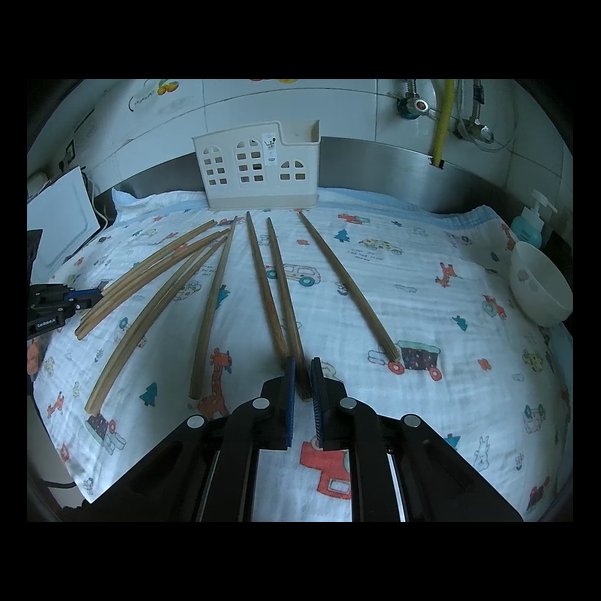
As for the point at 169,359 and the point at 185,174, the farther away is the point at 185,174.
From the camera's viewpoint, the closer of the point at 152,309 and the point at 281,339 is the point at 281,339.
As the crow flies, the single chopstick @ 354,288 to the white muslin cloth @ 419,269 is 0.086 m.
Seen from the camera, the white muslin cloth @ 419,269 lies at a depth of 0.192 m.
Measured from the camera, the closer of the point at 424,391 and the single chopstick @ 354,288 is the point at 424,391.
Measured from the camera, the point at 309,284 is 0.180 m away.
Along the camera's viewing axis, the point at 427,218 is 0.287 m out.
